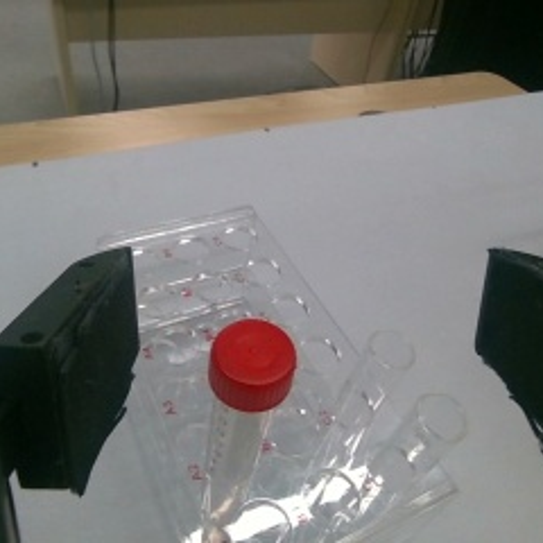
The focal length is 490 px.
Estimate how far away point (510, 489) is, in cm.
23.2
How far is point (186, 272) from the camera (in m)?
0.215
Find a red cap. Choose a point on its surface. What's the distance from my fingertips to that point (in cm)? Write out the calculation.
Where the fingertips would meet: at (301, 280), depth ~ 11.2 cm
Red cap: at (252, 365), depth ~ 11.5 cm
Forward = object depth - fingertip depth = 11.5 - 11.2 = 0.3 cm
Right of the fingertips ~ -1.1 cm
Down from the fingertips ~ 2.0 cm
Straight-line distance = sqrt(forward**2 + right**2 + down**2) = sqrt(0.3**2 + (-1.1)**2 + 2.0**2) = 2.3 cm
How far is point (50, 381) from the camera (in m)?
0.065
